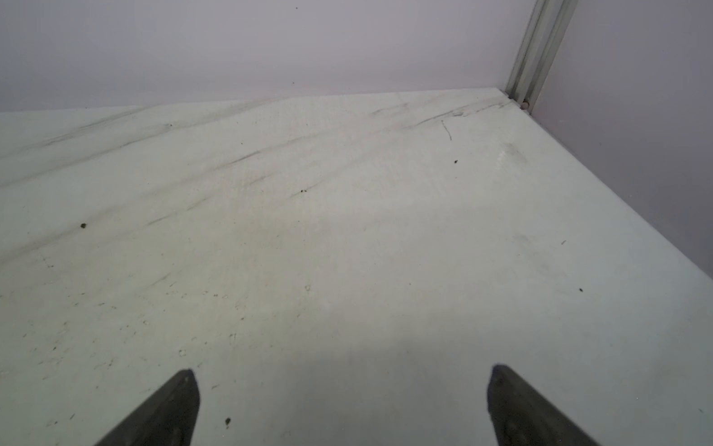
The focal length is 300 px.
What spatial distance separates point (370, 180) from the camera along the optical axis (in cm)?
26.5

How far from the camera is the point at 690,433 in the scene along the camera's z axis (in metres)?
0.153

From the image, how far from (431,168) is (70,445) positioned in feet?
0.928

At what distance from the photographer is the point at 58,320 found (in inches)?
6.52

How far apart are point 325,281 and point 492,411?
115mm

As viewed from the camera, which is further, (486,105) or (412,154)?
(486,105)

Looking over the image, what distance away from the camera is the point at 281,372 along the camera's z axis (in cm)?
15.7

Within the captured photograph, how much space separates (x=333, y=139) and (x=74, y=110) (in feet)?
0.979

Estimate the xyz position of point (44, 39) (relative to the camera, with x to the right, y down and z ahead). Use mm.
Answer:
(-338, -185, 303)

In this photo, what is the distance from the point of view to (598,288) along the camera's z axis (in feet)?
0.671

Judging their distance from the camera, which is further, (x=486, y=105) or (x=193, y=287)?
(x=486, y=105)

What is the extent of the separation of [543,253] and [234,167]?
0.254 m

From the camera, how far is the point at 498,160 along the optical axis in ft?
0.973

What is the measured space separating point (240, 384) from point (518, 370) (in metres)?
0.142

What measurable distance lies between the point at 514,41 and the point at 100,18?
492 millimetres

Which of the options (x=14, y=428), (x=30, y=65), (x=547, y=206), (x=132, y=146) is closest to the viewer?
(x=14, y=428)

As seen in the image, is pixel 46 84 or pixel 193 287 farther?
pixel 46 84

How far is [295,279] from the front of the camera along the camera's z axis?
19.4 centimetres

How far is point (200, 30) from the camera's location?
327mm

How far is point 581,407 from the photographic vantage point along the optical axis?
0.157m

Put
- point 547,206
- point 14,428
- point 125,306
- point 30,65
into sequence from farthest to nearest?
1. point 30,65
2. point 547,206
3. point 125,306
4. point 14,428

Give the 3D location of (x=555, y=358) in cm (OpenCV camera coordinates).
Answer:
(10.6, 6.7, 17.2)

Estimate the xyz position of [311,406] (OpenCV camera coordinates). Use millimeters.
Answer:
(-22, 81, 148)
